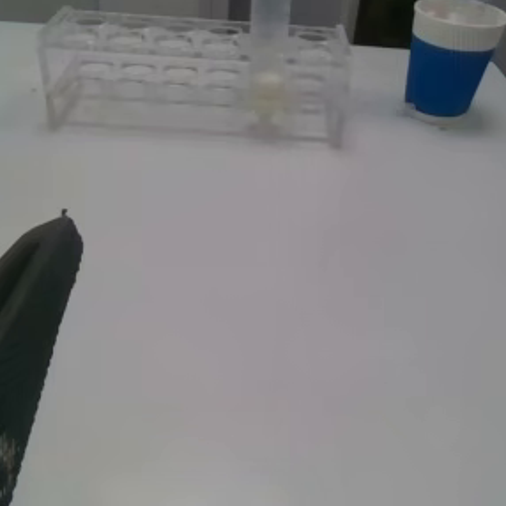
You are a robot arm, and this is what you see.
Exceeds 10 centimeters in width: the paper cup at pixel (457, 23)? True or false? false
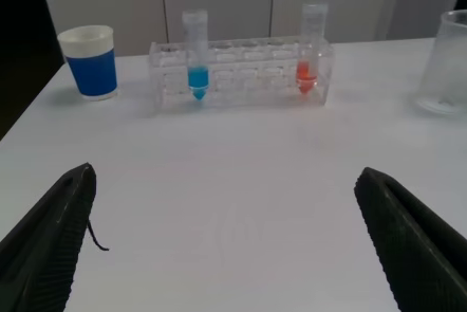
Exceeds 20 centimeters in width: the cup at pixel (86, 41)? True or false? false
